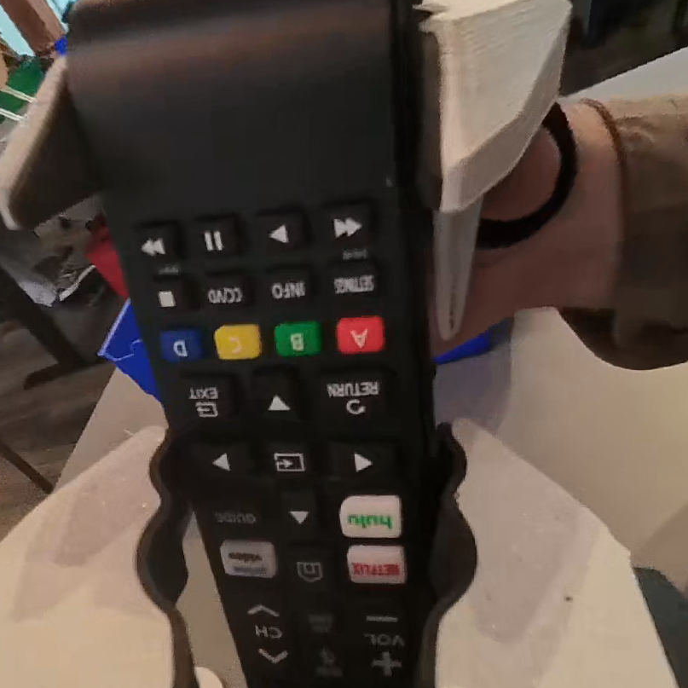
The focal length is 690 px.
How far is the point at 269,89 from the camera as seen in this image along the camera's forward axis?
8.8cm

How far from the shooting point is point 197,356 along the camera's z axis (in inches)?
4.08

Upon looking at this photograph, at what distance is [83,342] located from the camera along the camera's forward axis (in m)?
2.812

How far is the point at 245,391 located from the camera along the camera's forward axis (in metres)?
0.106

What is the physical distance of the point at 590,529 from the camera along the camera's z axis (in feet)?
0.316

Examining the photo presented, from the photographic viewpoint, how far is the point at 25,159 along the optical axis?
90 millimetres

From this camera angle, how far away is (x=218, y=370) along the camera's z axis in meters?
0.105

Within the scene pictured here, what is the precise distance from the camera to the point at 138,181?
9.5 centimetres
